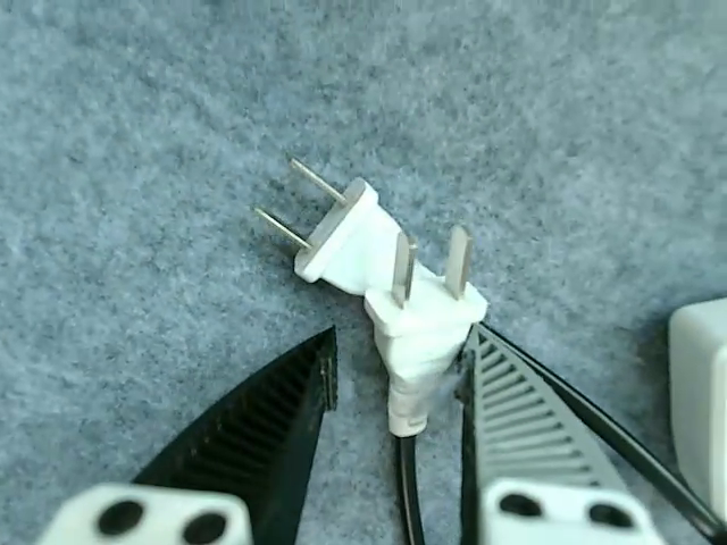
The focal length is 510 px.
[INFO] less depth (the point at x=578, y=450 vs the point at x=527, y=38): point at x=578, y=450
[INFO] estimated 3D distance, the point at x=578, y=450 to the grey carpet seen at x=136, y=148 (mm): 111
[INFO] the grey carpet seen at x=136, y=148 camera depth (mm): 118
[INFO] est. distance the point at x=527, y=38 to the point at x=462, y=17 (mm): 14
